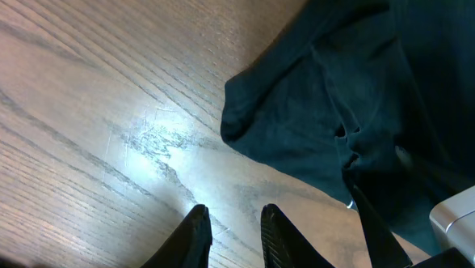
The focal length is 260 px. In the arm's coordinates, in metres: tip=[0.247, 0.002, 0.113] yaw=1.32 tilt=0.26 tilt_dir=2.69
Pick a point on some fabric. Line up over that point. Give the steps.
Fabric: pixel (369, 82)
Spot straight below the gripper: (227, 136)
Offset right in the image ≈ 0.107 m
Offset up in the image ≈ 0.044 m
Image right, in the arm's axes = (cos(yaw), sin(yaw)) = (cos(1.32), sin(1.32)) = (0.248, 0.969)
Image up, in the arm's axes = (-sin(yaw), cos(yaw)) = (-0.969, 0.248)
Move = offset right × image right + offset up × image up = 0.107 × (0.248, 0.969) + 0.044 × (-0.969, 0.248) = (-0.016, 0.115) m
New position = tip + move = (0.247, 0.002) + (-0.016, 0.115) = (0.231, 0.117) m
Distance to move = √((-0.016)² + 0.115²) = 0.116 m
Already lined up (within 0.02 m)? 0.116 ≥ 0.02, so no
